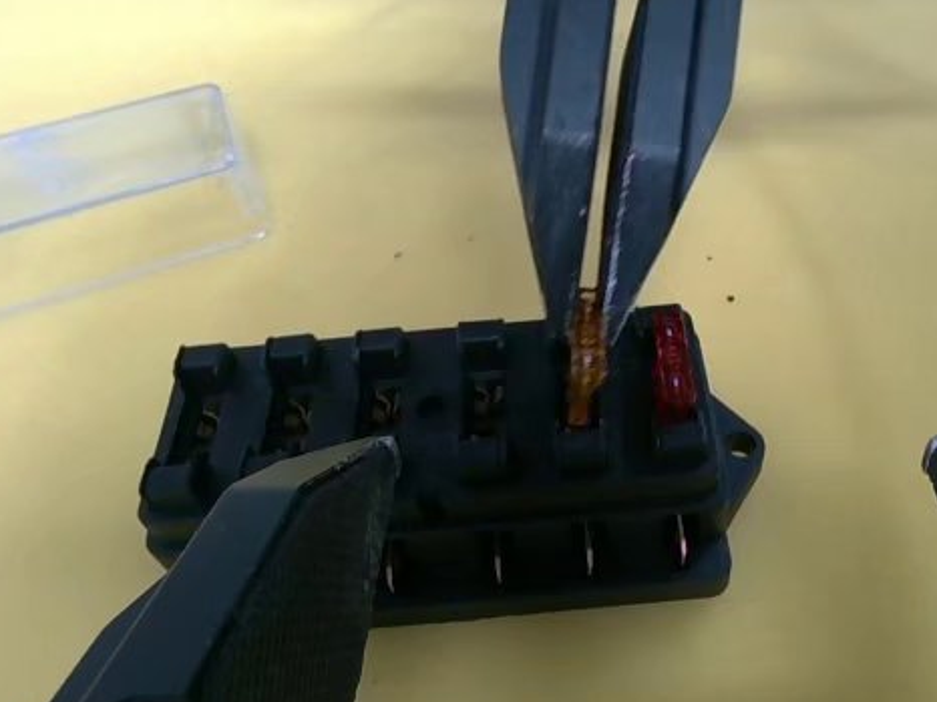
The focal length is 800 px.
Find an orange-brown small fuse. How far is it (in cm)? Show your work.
Position in the image: (590, 363)
Edges: (584, 428), (591, 291)
Apparent size = √((591 - 584)² + (428 - 291)²) = 137 px
Real size ≈ 2.0 cm
Distance = focal length × real size / apparent size = 800 × 2.0 / 137 = 11.7 cm
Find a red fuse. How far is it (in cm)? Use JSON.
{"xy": [674, 367], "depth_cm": 12.1}
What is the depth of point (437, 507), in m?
0.12
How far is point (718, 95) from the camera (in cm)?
10.9
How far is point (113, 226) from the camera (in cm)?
19.3
